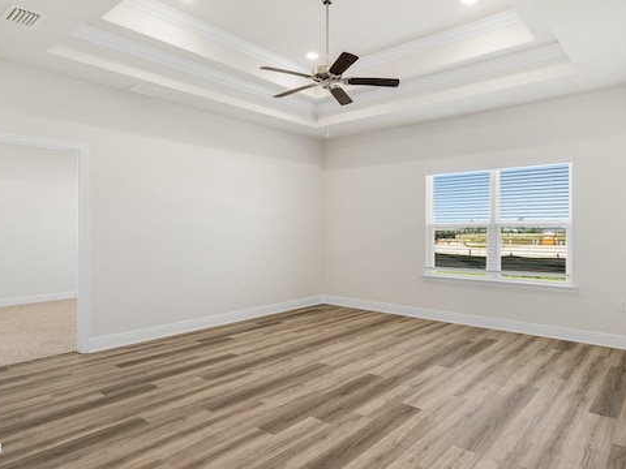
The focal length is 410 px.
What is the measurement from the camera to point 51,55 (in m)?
3.91

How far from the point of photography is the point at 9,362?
4257mm

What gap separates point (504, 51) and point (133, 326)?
5.12 m

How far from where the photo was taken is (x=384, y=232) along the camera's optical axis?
256 inches

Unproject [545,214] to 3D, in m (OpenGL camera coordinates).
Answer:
(2.92, 0.25, -4.98)

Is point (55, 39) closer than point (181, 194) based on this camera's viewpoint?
Yes

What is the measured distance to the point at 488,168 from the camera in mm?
5354

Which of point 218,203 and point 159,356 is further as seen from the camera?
point 218,203

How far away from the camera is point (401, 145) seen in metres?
6.24

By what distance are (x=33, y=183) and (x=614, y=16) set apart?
8.83m

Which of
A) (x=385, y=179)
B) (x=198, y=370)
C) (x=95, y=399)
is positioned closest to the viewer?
(x=95, y=399)

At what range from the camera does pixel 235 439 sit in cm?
263

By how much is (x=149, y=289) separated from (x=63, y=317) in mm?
2288

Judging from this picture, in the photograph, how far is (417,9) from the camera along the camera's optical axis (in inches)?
153

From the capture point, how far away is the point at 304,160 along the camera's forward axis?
6996mm

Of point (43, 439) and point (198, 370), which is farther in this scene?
point (198, 370)

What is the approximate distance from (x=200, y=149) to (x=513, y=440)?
4.77 metres

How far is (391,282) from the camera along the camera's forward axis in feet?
21.0

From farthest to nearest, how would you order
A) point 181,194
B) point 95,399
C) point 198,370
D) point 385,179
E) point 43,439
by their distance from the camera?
point 385,179 → point 181,194 → point 198,370 → point 95,399 → point 43,439

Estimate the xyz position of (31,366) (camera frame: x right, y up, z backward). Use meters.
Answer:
(-2.69, -1.27, -4.15)

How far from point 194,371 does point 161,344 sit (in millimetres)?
1166

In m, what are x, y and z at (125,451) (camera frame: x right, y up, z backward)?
(-1.10, -1.29, -2.52)

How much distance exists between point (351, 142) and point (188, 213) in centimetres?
295
